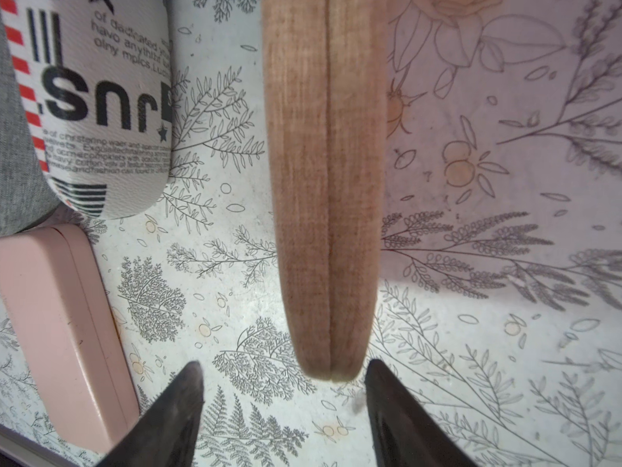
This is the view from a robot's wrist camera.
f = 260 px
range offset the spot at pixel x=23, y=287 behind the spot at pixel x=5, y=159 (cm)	3.8
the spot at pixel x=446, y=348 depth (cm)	14.1
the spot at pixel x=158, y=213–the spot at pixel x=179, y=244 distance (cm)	2.0
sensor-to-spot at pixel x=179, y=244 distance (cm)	14.3
